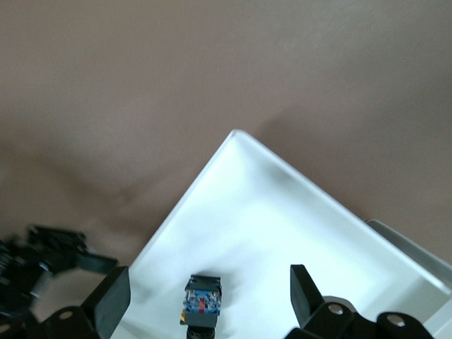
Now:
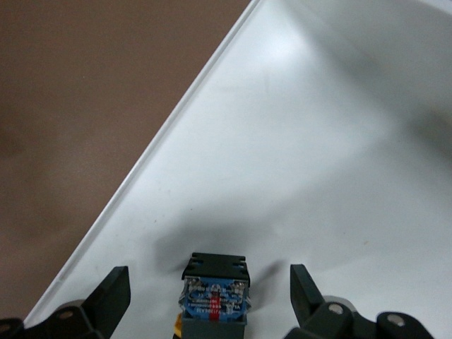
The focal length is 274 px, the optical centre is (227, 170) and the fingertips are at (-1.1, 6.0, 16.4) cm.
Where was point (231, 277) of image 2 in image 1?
[210, 290]
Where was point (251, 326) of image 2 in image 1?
[223, 317]
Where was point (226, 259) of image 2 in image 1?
[209, 279]
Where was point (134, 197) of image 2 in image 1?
[158, 244]
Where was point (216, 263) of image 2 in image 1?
[203, 282]
